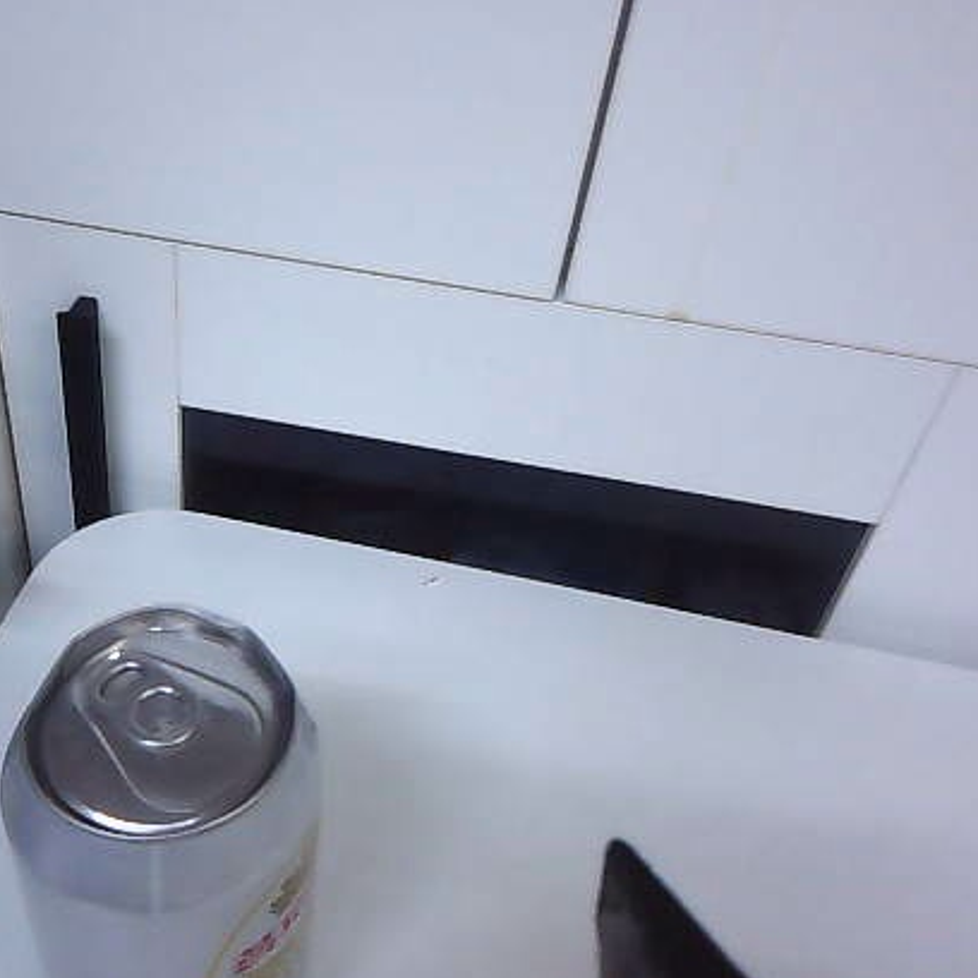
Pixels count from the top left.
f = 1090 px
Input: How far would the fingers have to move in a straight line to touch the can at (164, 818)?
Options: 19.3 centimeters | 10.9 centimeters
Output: 10.9 centimeters
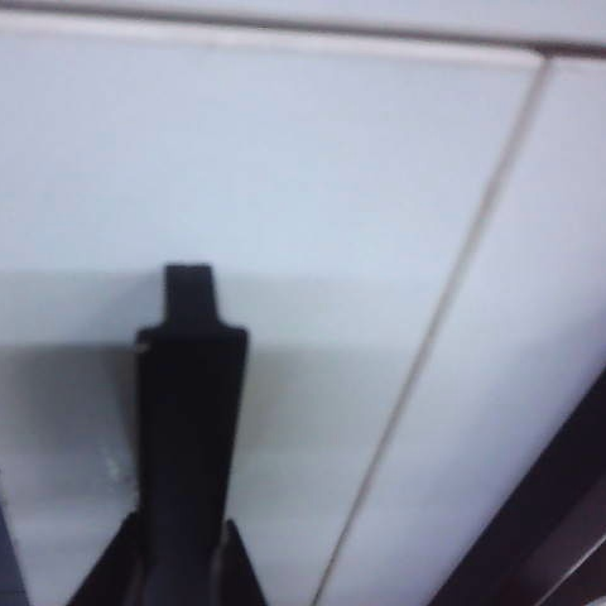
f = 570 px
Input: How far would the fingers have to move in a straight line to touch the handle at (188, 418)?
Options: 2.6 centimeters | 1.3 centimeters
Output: 2.6 centimeters
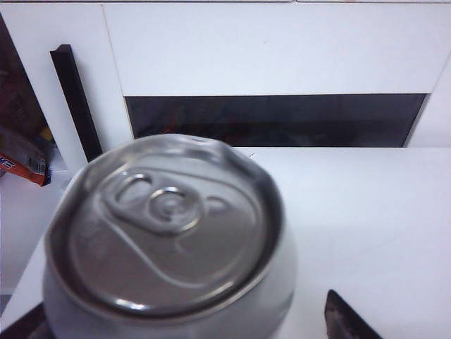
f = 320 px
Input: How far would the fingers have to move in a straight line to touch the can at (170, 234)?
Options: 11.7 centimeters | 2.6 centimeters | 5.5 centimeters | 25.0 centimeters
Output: 11.7 centimeters
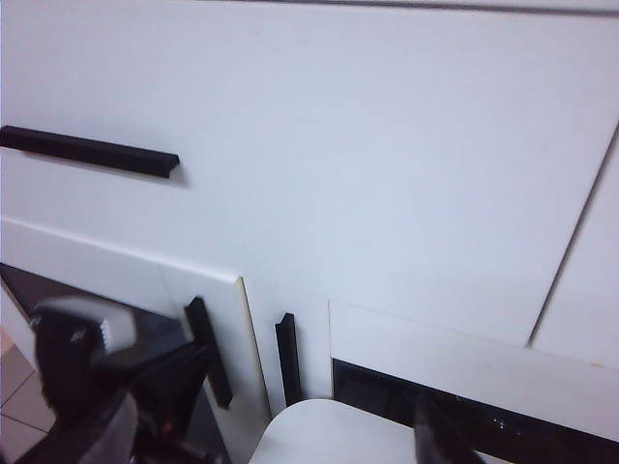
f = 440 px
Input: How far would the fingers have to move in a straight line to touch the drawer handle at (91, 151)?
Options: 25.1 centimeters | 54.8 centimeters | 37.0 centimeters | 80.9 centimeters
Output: 25.1 centimeters
